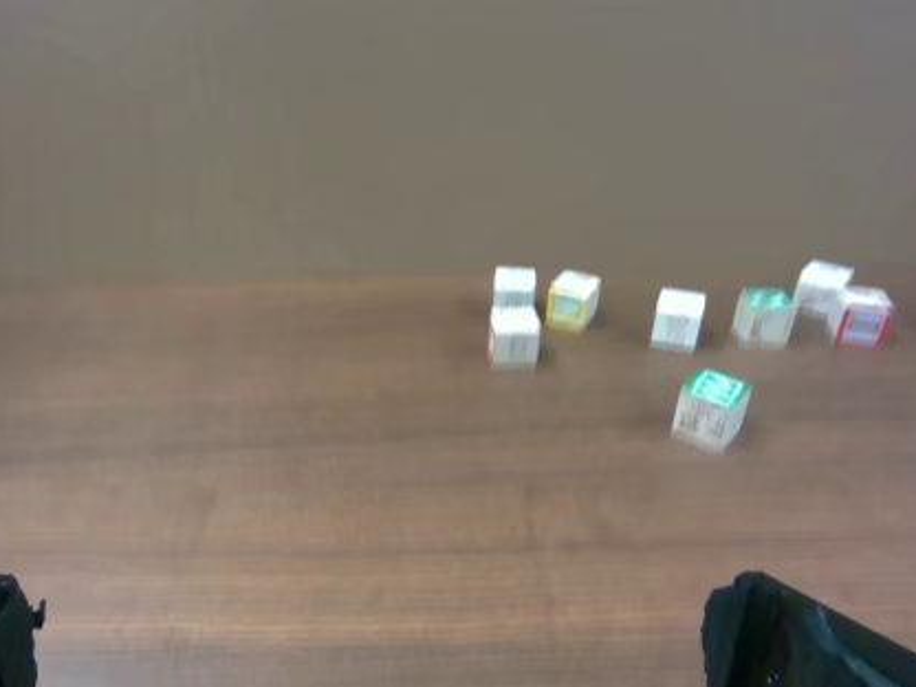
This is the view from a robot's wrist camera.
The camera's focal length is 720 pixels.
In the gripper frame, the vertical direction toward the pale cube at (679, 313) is down.
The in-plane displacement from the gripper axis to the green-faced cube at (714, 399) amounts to 18.4 centimeters to the right and 12.0 centimeters down.
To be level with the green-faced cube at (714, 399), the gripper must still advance 27.4 centimeters.
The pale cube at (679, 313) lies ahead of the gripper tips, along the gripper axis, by 38.4 centimeters.
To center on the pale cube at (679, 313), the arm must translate right.
